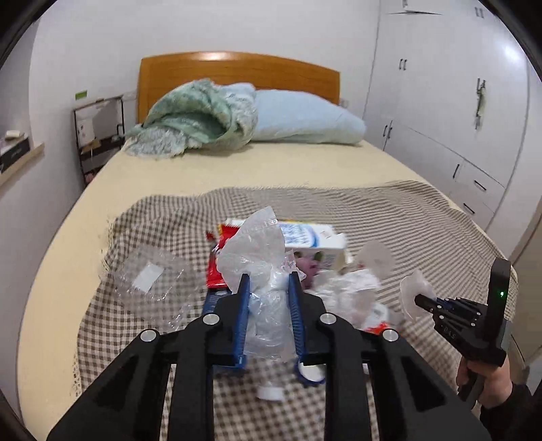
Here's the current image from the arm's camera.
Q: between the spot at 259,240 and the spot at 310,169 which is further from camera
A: I think the spot at 310,169.
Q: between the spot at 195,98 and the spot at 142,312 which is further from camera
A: I think the spot at 195,98.
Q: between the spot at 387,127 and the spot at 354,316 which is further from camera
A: I think the spot at 387,127.
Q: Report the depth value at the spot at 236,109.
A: The spot at 236,109 sits about 74.3 cm away.
